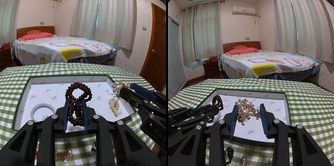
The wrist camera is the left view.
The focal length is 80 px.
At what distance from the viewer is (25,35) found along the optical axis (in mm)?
1475

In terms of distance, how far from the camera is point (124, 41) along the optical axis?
1.29 meters

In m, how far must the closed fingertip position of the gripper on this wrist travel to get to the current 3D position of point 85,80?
0.20

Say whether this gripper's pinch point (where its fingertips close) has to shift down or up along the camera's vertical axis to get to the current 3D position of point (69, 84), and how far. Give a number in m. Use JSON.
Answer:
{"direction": "up", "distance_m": 0.026}

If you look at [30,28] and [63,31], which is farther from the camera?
[63,31]

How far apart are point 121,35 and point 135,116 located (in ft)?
5.29

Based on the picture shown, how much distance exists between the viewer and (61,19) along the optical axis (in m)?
1.90

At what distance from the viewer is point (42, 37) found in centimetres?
155.2

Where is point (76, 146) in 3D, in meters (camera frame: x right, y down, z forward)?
(-0.010, 0.138, 0.129)

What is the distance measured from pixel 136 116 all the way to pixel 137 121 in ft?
0.06

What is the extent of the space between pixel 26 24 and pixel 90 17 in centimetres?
183.6

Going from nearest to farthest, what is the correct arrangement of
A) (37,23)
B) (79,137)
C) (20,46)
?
(79,137), (20,46), (37,23)

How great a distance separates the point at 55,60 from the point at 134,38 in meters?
1.60

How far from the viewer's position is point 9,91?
8.01 inches

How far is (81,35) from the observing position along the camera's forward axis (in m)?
1.74

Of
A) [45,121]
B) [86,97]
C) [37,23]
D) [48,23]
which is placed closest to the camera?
[45,121]

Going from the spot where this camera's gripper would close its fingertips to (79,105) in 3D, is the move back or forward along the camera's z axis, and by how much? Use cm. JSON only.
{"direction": "back", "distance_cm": 2.0}

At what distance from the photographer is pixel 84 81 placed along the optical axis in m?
0.33

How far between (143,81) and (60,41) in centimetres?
93.2

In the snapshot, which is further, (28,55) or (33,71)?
(28,55)

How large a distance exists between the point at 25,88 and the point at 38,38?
6.176ft

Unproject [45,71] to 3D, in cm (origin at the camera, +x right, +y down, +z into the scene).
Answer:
(-17.7, -5.6, 34.4)

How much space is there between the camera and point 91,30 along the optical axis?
5.037ft

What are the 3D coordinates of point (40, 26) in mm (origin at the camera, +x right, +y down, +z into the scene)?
(-1303, -1818, 1753)

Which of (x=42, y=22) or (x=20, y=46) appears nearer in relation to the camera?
(x=20, y=46)

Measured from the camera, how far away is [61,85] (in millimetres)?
287

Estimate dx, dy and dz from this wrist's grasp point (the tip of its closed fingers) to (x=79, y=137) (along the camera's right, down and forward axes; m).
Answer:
(0.008, 0.091, 0.019)
